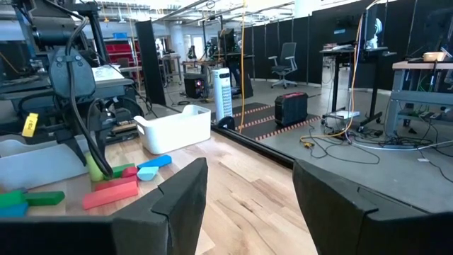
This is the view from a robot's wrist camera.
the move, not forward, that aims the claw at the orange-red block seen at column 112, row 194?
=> Left 22.5cm, then down 20.2cm.
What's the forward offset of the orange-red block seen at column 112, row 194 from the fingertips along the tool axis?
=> 25.1cm.
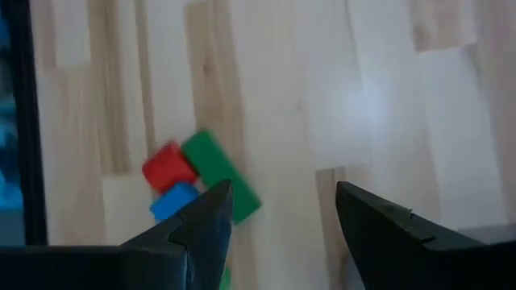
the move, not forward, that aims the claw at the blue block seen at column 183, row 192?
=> Left 6.7cm, then down 4.2cm.
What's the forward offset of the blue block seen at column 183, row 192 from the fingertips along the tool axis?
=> 6.9cm.
